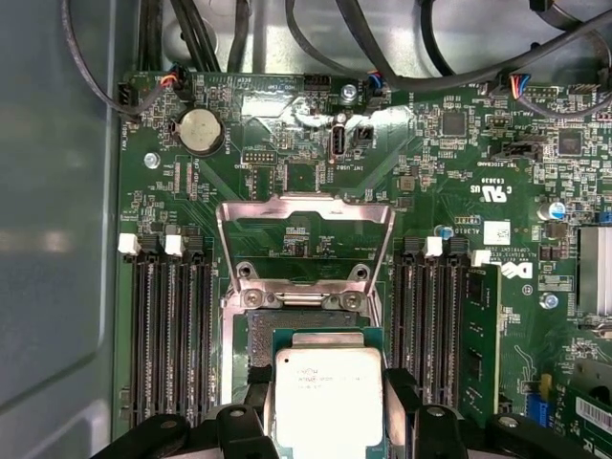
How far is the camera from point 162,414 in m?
0.105

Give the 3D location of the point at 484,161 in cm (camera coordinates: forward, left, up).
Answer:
(18.5, -8.8, 3.6)

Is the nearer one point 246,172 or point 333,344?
point 333,344

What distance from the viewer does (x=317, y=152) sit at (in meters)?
0.184

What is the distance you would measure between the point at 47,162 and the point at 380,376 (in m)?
0.147

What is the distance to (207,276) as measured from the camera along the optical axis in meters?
0.179

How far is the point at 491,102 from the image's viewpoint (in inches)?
7.29

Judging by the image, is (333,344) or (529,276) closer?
(333,344)

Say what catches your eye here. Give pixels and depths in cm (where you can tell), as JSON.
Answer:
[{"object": "silver cpu cover", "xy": [306, 204]}, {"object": "green module", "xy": [478, 335], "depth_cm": 16.5}]

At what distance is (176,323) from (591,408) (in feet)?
0.587

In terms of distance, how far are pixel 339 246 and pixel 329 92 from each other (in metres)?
0.075

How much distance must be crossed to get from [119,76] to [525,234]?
0.212 metres

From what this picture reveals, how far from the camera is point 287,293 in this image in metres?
0.177

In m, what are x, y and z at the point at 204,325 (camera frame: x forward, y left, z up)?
(0.180, 0.049, -0.043)

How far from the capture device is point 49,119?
0.136 m

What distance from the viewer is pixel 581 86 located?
0.183m

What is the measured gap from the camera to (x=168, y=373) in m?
0.180
